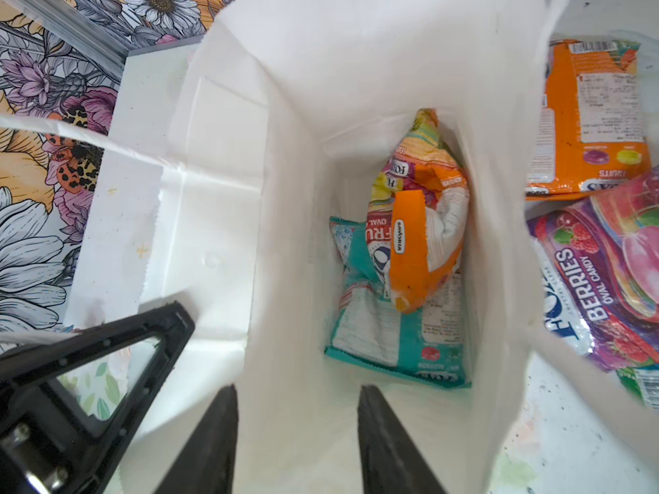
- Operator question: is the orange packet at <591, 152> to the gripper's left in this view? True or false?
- false
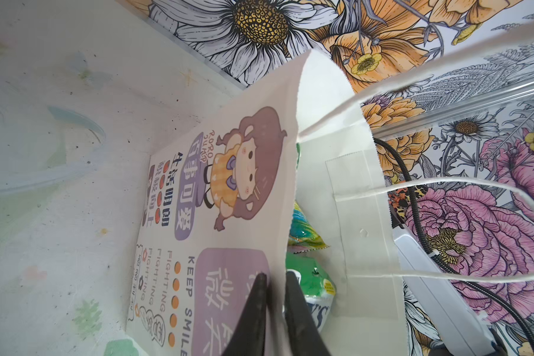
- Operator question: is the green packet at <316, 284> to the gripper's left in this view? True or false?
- false
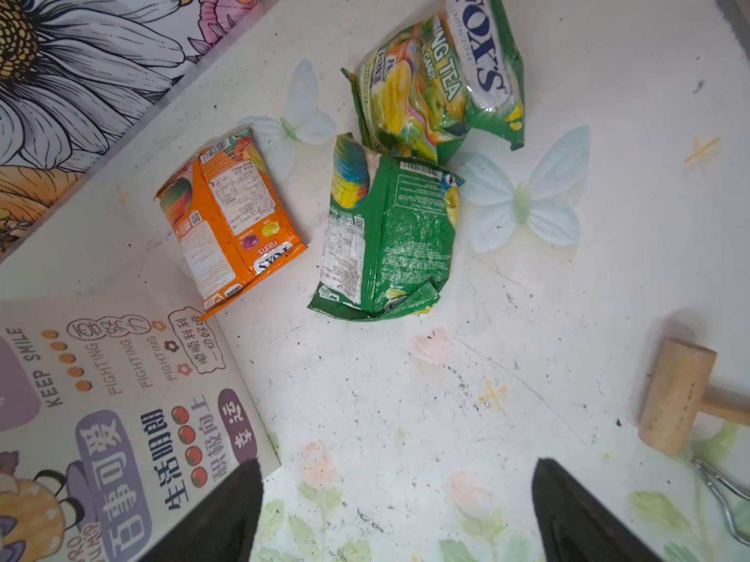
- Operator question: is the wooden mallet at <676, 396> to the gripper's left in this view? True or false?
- false
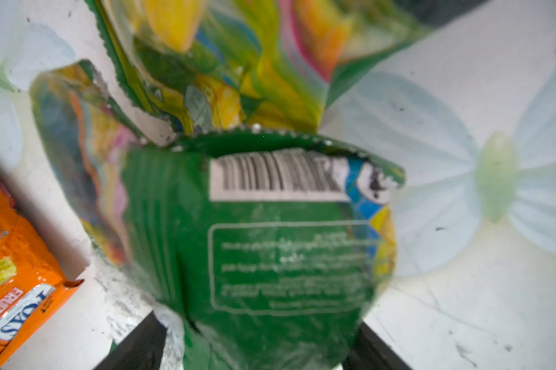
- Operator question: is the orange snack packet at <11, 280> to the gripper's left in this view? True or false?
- true
